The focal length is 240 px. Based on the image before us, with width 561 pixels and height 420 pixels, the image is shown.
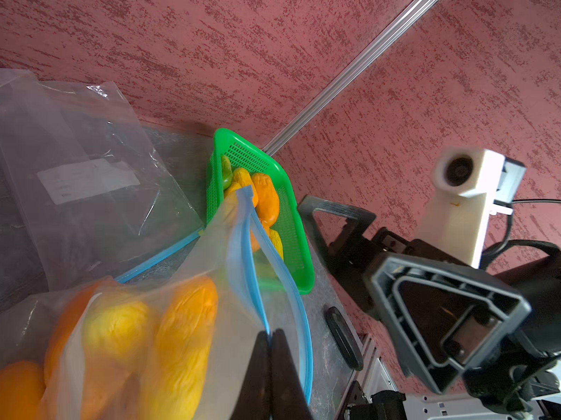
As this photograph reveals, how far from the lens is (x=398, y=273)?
11.4 cm

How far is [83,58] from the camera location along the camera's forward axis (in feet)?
1.225

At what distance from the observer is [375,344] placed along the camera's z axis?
2.652ft

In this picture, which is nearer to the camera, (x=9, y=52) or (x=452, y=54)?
(x=9, y=52)

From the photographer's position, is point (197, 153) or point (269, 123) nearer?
point (197, 153)

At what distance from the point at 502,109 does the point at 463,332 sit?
2.403 feet

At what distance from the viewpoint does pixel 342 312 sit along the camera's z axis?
76.6 centimetres

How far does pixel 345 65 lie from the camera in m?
0.760

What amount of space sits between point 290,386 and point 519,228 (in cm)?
80.5

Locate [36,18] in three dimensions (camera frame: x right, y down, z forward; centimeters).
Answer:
(-33.3, -24.5, 30.5)

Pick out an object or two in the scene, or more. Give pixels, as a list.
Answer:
- zipper (246, 254)
- empty clear bag (82, 174)
- green basket (301, 233)

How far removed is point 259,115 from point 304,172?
269 mm

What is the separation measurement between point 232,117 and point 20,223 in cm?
51.7

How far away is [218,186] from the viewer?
0.463 metres

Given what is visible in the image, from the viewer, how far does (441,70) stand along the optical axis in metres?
0.672

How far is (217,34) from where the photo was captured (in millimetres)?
448

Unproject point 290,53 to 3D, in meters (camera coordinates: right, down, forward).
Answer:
(0.023, -0.366, 0.587)

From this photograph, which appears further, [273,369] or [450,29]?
[450,29]
